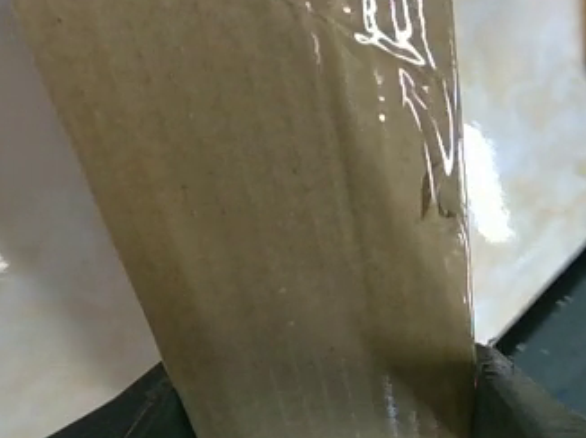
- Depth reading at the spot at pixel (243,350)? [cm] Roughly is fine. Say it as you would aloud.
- eleven centimetres
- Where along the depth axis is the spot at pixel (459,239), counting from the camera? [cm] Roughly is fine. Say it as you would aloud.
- eleven centimetres
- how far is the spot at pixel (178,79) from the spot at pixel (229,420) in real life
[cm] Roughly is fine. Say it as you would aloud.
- six centimetres
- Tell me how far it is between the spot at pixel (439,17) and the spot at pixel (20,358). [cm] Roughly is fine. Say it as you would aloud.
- fifteen centimetres
